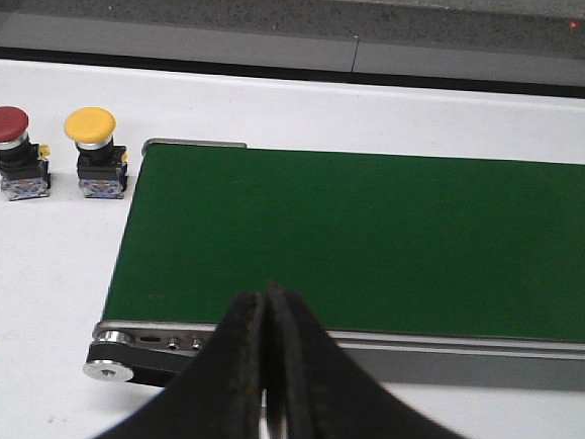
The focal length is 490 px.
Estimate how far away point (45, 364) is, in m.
0.336
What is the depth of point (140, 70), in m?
0.552
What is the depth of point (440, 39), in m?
0.508
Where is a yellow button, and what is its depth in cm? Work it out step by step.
Location: (87, 125)
Edges: (65, 125), (114, 125)
Apparent span = 114 − 65 = 49 px
Real span ≈ 3.7 cm
Distance = focal length × real span ÷ apparent span = 490 × 3.7 ÷ 49 = 37.0 cm
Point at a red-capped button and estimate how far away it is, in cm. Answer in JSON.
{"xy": [2, 123], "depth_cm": 37.7}
